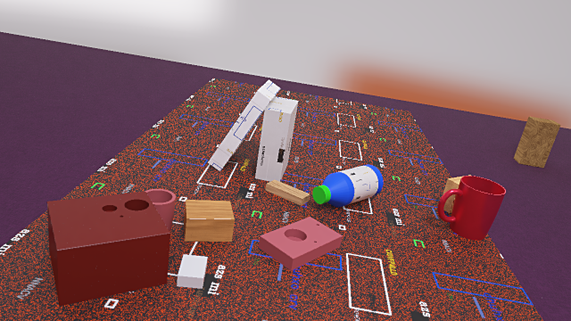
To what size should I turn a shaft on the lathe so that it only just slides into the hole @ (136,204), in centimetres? 2.9
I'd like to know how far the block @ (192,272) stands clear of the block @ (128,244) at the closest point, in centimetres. 1.2
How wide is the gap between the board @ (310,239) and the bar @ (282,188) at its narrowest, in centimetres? 7.1
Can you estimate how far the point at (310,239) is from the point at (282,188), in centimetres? 17.4
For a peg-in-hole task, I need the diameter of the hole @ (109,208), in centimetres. 1.7
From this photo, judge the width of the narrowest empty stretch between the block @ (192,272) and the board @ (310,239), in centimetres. 8.8
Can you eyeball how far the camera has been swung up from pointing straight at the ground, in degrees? 68
